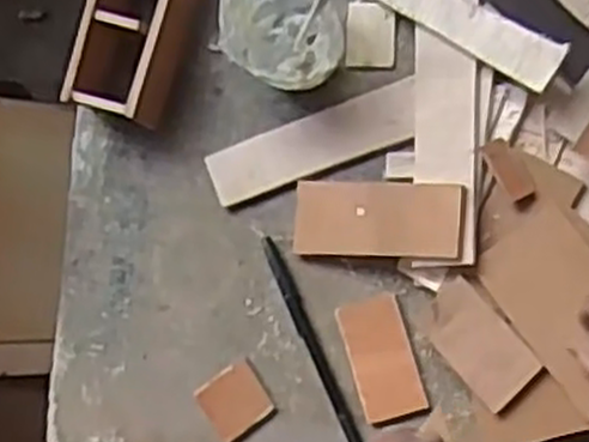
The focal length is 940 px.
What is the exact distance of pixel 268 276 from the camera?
1.948 feet

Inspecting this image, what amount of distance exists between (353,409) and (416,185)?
14.1 cm

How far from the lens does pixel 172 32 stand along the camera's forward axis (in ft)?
2.027

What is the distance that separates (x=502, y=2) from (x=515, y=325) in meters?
0.186

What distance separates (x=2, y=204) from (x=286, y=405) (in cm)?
58.6

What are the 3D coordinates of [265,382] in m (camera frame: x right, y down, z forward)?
(-0.018, 0.100, 0.587)

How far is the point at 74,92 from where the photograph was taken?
59.9 cm

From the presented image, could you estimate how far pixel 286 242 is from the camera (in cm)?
59.1

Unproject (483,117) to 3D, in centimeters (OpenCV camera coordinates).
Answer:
(10.8, -5.9, 53.7)

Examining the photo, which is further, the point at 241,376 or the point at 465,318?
the point at 241,376

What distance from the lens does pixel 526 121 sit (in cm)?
53.7

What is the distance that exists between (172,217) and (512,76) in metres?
0.234

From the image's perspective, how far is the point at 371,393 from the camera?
0.564 m

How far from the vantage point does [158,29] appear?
23.45 inches

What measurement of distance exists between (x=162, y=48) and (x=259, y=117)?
0.244 feet

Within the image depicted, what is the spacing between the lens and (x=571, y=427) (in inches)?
20.02

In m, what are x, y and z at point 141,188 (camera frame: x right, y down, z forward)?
(-0.096, -0.020, 0.623)

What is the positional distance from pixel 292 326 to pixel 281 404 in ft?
0.158

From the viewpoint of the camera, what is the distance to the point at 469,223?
52.8cm

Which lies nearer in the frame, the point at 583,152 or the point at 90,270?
the point at 583,152

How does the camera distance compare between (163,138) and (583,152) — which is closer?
(583,152)
